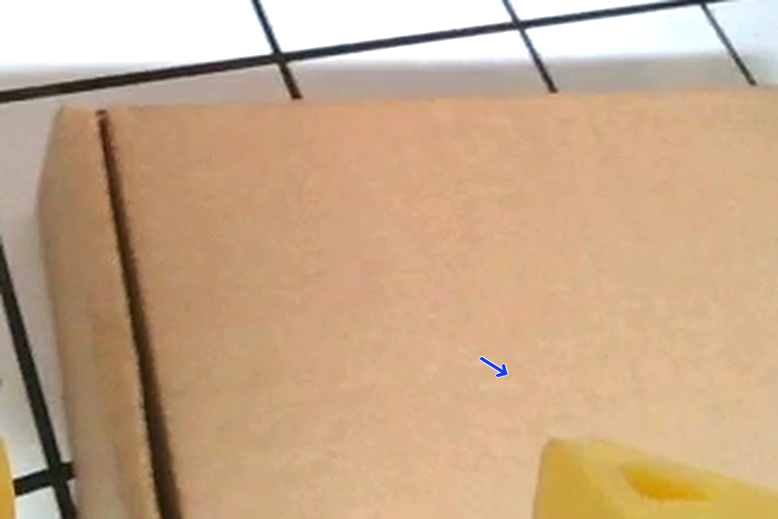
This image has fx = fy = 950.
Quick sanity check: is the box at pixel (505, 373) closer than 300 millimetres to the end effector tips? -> Yes
